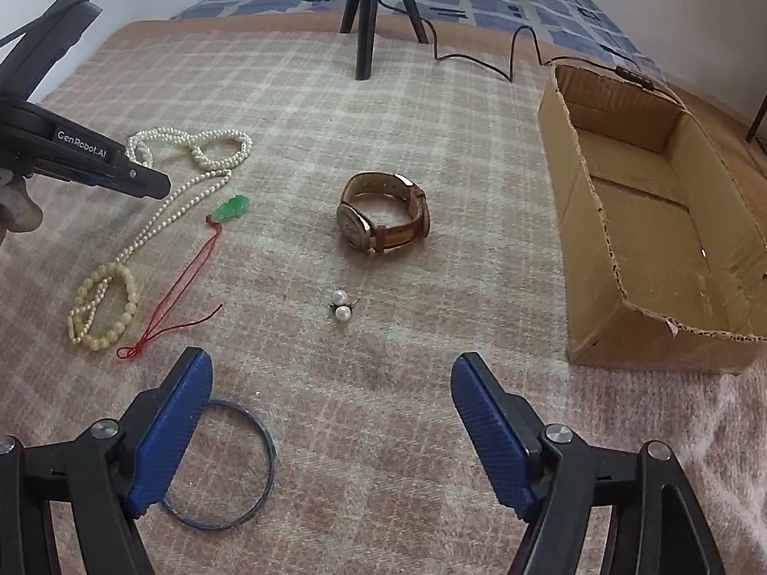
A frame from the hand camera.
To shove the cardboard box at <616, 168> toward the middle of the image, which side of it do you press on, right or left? right
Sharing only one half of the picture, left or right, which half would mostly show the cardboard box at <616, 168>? right
